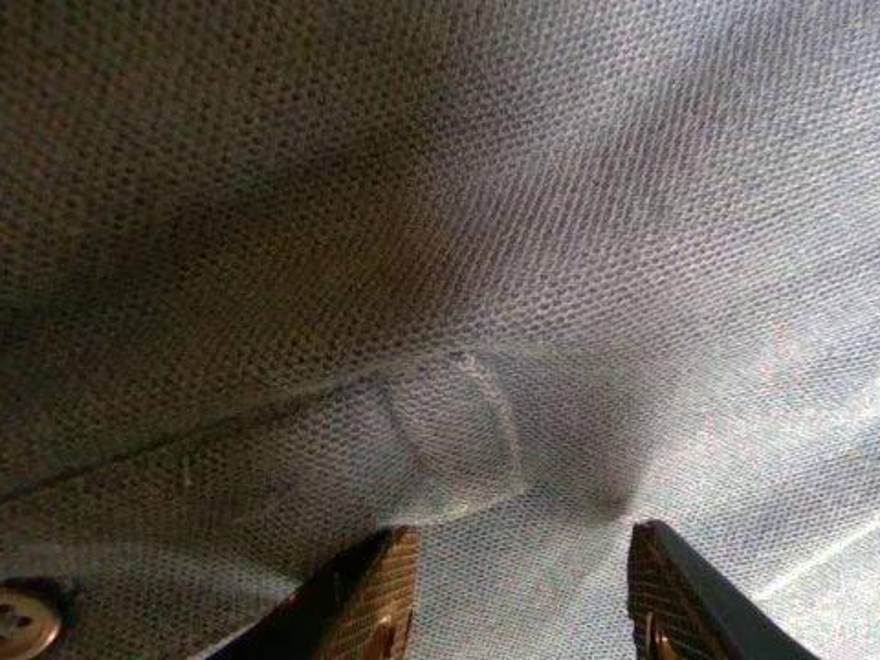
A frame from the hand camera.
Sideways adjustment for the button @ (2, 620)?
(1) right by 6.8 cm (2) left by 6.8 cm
(2) left by 6.8 cm
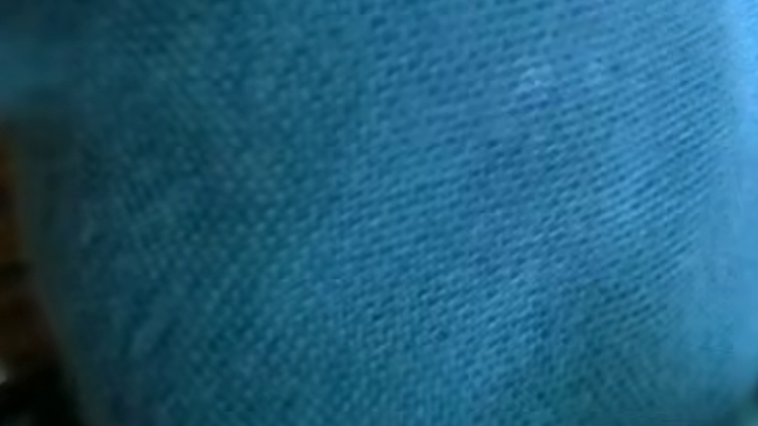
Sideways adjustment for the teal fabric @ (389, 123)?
Left by 0.7 cm
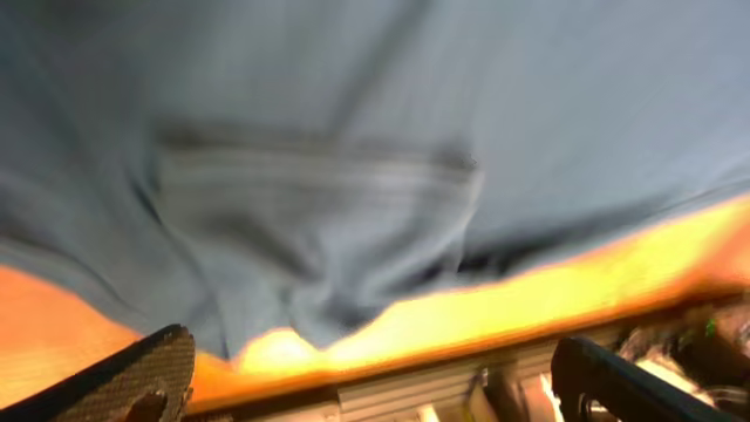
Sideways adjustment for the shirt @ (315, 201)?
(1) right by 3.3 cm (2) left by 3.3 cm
(2) left by 3.3 cm
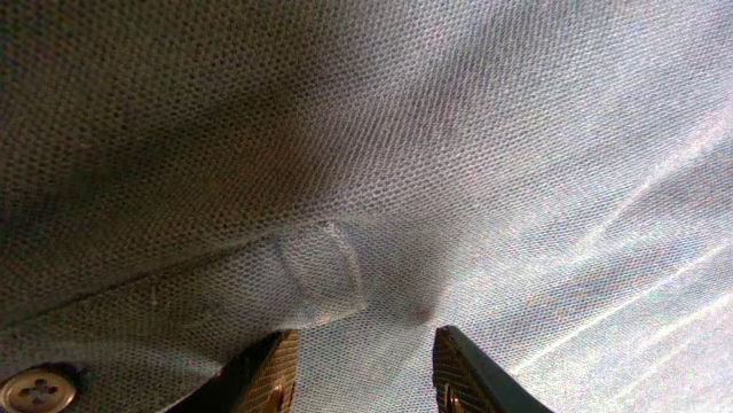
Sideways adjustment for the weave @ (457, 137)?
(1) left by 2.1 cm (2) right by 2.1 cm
(2) right by 2.1 cm
